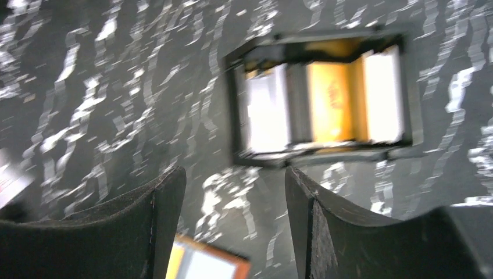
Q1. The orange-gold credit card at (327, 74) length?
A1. Looks like 8.9 centimeters.

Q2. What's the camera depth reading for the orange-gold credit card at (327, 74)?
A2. Roughly 28.0 centimeters.

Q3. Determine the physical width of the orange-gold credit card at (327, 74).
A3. Around 4.4 centimeters, I'd say.

